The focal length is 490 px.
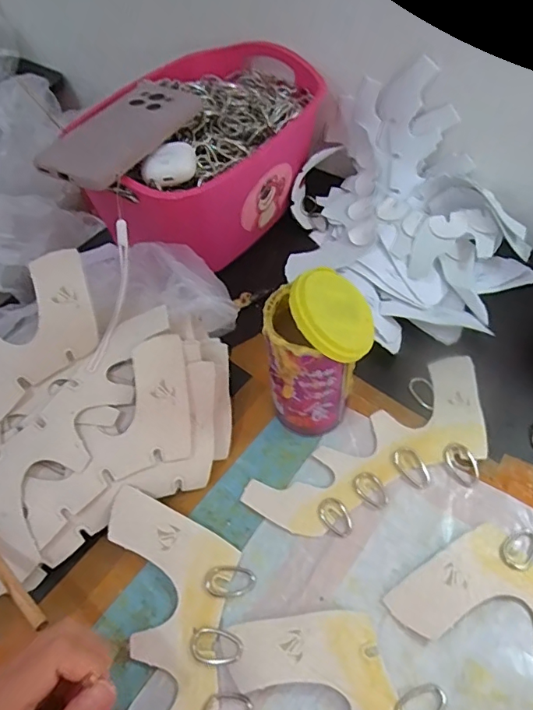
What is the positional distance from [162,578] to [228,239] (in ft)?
1.054

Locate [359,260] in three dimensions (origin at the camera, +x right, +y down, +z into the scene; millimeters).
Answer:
(95, -97, 505)

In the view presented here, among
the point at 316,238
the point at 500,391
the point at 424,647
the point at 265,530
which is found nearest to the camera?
the point at 424,647

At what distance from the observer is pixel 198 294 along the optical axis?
366 mm

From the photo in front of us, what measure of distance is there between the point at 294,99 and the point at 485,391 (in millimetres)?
363

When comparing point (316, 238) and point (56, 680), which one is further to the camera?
point (316, 238)

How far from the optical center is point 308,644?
1.029 feet

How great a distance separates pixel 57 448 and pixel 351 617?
0.240 meters

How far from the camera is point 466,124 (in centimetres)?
49.0

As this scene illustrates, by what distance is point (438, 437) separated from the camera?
397mm

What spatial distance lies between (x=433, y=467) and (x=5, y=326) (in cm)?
35.6

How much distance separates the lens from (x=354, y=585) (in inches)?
13.45

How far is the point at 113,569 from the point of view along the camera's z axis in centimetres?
36.2

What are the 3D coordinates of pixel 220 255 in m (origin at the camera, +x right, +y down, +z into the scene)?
(-0.048, -0.104, 0.515)

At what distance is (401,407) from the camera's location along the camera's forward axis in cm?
42.4

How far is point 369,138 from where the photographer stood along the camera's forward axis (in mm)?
550

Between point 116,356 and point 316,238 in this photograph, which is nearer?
point 116,356

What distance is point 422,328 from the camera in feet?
1.531

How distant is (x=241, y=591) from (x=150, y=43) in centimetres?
122.5

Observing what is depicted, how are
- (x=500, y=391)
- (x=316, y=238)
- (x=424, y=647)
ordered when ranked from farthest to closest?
(x=316, y=238), (x=500, y=391), (x=424, y=647)

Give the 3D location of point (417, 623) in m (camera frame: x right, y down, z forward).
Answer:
(0.099, 0.176, 0.323)

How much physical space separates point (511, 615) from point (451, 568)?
44 mm
